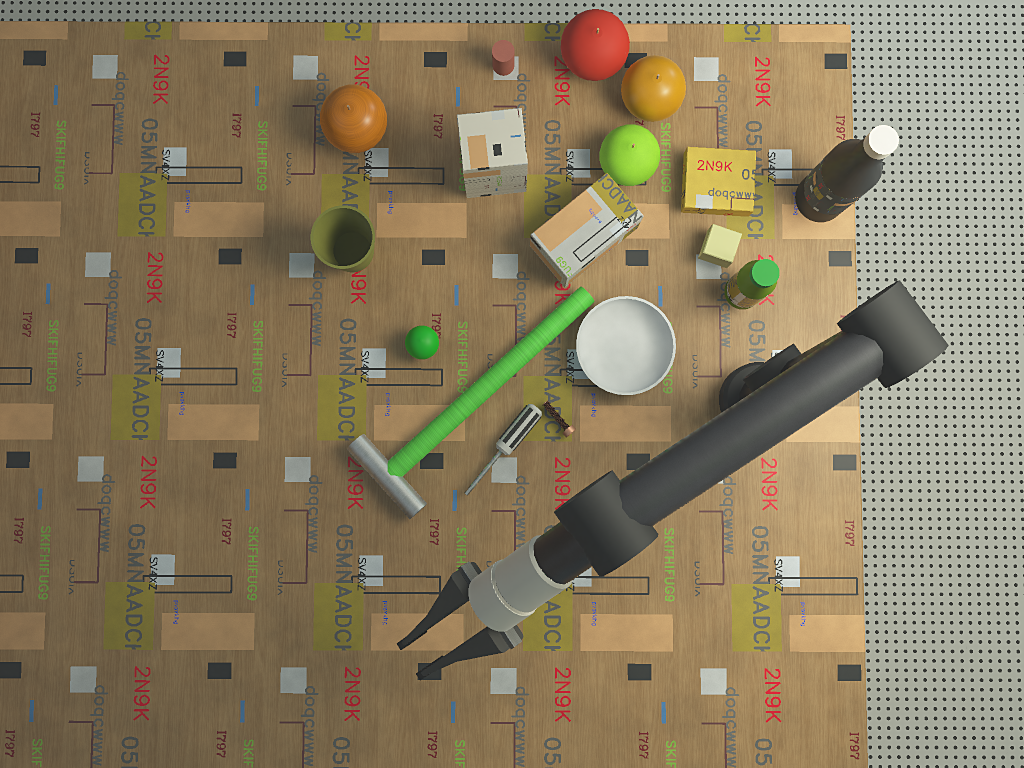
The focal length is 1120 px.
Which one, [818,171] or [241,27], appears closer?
[818,171]

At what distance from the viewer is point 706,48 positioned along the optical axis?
4.481ft

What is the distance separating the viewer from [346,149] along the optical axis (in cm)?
131.2

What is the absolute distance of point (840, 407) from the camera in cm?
132.8

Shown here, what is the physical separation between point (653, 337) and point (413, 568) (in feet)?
1.284

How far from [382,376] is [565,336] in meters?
0.222

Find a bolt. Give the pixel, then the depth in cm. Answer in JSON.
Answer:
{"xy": [559, 419], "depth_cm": 131.6}

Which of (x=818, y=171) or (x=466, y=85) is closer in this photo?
(x=818, y=171)

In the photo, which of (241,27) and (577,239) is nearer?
(577,239)

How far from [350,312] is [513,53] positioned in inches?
14.18

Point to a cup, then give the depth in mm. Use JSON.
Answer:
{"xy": [344, 238], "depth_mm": 1341}

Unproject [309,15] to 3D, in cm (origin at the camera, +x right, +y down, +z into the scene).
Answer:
(-36.7, -66.8, 203.5)

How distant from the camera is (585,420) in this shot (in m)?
1.326

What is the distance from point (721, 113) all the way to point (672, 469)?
22.23 inches

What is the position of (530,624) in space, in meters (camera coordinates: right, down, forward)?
(0.022, 0.280, 1.306)

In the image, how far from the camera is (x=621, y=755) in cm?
129.3

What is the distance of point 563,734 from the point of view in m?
1.295

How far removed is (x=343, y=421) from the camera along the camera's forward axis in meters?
1.326

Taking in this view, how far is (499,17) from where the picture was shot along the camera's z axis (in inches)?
80.14
